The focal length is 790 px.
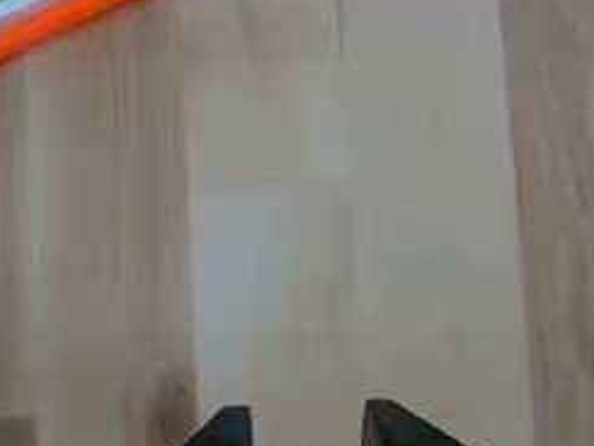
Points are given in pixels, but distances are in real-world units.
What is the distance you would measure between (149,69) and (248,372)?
8.8 centimetres

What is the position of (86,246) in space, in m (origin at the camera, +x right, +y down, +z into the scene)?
(-0.058, 0.006, 0.211)

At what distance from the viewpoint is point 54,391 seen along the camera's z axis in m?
0.20

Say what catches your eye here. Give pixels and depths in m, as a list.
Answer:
- orange-red pencil (32, 18): 0.219 m

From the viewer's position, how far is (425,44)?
0.22m

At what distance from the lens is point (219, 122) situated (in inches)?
8.59

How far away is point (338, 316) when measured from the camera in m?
0.21

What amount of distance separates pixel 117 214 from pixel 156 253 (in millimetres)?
15

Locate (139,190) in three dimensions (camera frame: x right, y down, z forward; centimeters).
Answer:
(-4.4, -0.9, 21.4)

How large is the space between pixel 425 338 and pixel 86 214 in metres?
0.10

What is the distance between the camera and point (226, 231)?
8.38 inches

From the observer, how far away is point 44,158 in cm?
21.5

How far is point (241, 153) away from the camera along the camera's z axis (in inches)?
8.53

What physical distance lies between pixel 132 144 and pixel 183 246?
0.03 meters

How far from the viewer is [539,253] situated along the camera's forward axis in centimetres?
21.4
